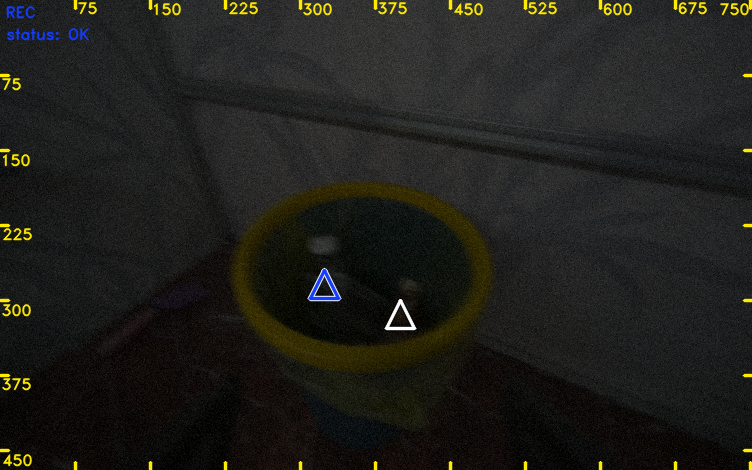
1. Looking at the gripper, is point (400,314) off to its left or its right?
right
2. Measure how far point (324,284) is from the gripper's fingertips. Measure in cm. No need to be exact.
28
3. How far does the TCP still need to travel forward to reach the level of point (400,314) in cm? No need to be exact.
24
